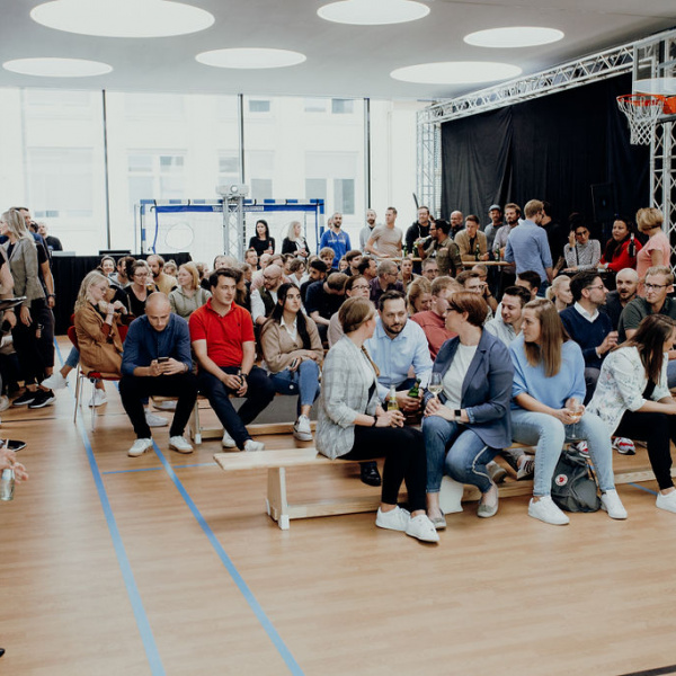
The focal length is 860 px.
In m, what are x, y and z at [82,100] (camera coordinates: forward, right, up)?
(14.79, -4.40, 4.09)

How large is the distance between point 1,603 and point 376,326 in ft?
8.90

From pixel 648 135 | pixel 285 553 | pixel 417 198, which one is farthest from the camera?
pixel 417 198

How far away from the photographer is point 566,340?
189 inches

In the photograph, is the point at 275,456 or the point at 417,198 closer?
the point at 275,456

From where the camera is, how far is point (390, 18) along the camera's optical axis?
9492mm

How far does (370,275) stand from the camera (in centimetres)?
768

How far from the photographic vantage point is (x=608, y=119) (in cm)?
1098

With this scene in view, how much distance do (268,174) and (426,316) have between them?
10.4 m

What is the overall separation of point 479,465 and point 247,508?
1292mm

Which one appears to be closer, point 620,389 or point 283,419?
point 620,389

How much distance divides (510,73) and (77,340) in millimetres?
8701

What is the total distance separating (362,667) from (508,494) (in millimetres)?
2146

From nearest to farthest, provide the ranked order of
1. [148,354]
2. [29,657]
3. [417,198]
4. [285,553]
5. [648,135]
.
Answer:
[29,657] < [285,553] < [148,354] < [648,135] < [417,198]

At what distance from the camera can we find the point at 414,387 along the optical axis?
4.94 meters

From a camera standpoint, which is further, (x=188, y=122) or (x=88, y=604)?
(x=188, y=122)

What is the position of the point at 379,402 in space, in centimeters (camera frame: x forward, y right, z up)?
(442, 21, -33)

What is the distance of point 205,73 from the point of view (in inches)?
504

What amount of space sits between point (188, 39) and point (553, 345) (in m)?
7.52

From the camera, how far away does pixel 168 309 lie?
5867 mm

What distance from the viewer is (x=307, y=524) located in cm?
446

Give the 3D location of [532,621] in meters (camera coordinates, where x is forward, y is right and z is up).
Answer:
(3.28, 0.74, -1.08)

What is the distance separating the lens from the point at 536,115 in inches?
496
